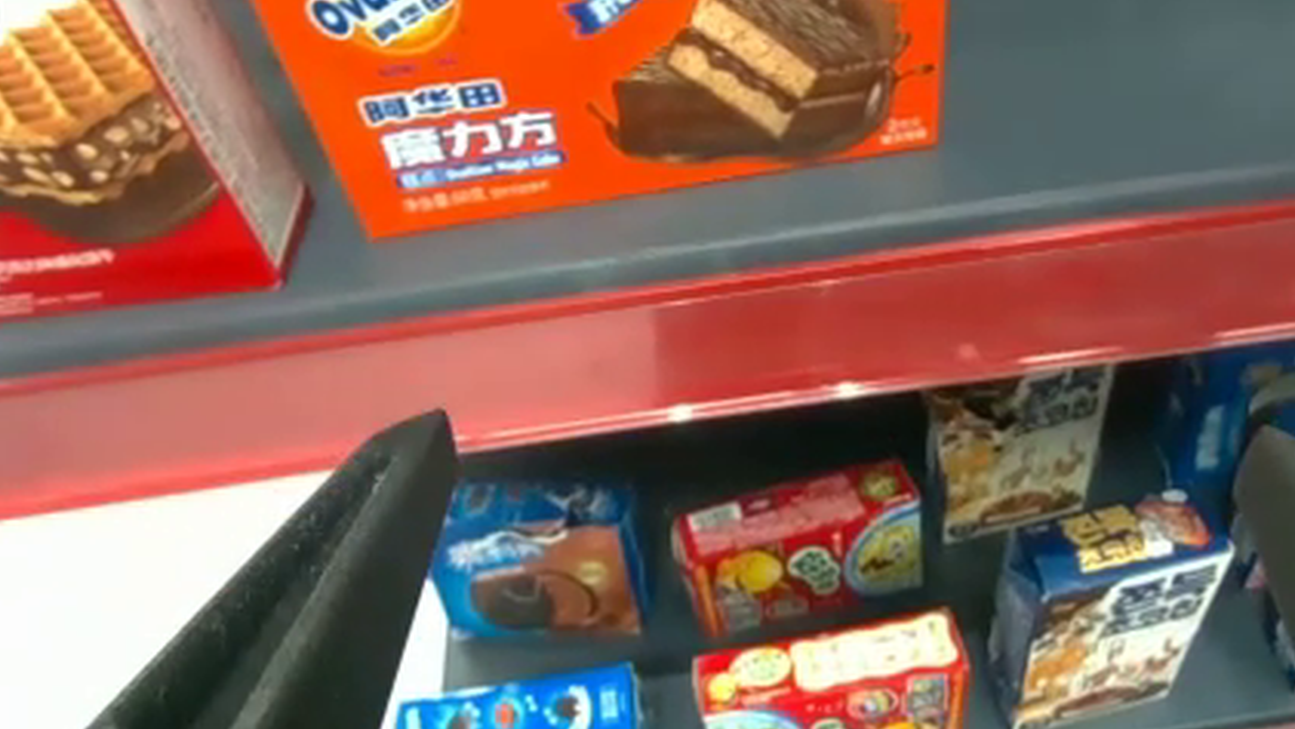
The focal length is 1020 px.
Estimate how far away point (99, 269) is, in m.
0.23
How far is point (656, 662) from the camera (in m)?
0.61
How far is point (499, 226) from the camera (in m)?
0.24
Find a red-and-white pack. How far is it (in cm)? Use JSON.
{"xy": [23, 115], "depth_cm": 19.8}
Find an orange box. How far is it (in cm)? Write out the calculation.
Position in the image: (524, 81)
Opposite edges: (299, 92), (939, 92)
Span in pixels = 939 - 299 = 640 px
Actual span ≈ 14.2 cm
Depth = focal length · actual span / span in pixels = 1020 · 14.2 / 640 = 22.6 cm
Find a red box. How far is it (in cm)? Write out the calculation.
Position in the image: (798, 549)
Opposite edges: (685, 576), (919, 520)
Span in pixels = √((919 - 685)² + (576 - 520)²) = 241 px
Actual span ≈ 13.3 cm
Depth = focal length · actual span / span in pixels = 1020 · 13.3 / 241 = 56.3 cm
